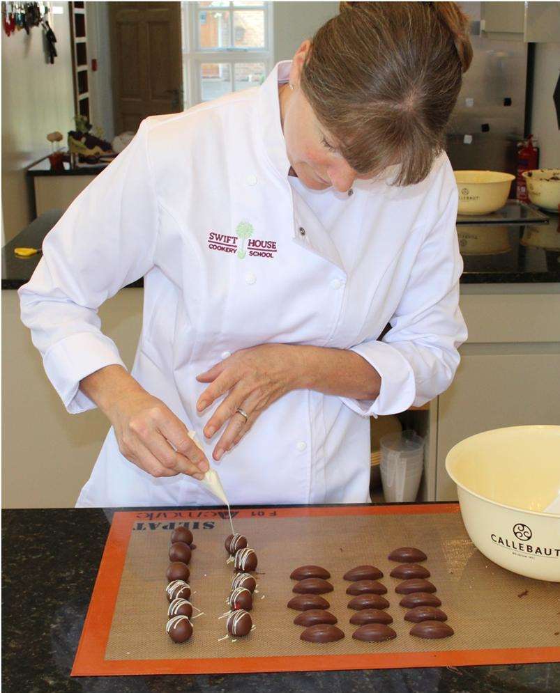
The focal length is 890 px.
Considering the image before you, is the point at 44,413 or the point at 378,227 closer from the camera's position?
the point at 378,227

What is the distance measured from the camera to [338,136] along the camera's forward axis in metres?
0.99

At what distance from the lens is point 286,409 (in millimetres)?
1278

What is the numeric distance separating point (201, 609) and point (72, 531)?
0.79ft

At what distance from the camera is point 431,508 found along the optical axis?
121 cm

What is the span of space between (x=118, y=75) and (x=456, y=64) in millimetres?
6799

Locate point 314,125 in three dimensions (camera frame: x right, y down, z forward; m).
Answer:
(0.04, -0.26, 1.04)

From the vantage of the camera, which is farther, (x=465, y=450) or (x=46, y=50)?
(x=46, y=50)

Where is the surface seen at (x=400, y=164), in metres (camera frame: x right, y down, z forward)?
(0.14, -0.21, 1.01)

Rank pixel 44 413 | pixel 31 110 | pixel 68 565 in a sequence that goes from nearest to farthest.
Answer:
pixel 68 565 → pixel 44 413 → pixel 31 110

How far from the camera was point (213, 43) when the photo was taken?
24.0ft

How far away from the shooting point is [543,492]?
47.3 inches

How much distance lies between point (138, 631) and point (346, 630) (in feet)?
0.73

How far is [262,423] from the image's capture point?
4.20 feet

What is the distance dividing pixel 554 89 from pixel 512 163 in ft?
1.40

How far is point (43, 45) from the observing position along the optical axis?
17.5ft

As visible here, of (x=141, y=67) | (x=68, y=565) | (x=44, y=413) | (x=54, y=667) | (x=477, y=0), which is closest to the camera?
(x=54, y=667)

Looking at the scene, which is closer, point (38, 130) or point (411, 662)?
point (411, 662)

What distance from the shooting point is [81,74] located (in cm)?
667

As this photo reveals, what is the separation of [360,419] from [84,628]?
56 centimetres

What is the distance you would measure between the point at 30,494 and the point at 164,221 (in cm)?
126

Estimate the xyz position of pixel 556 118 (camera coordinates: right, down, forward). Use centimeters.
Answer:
(111, -92, 359)

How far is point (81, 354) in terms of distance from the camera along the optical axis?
3.80 ft
